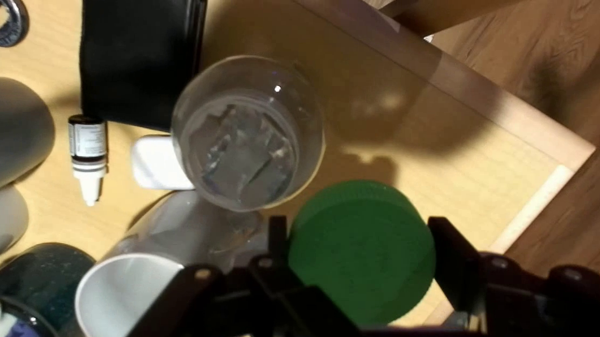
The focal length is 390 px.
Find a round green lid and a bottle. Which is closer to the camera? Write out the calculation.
Round green lid: at (362, 251), depth ~ 15.4 cm
Bottle: at (85, 127), depth ~ 30.4 cm
Compare the depths: 15.4 < 30.4
Closer to the camera: round green lid
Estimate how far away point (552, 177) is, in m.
0.328
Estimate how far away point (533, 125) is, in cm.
31.5
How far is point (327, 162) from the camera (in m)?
0.331
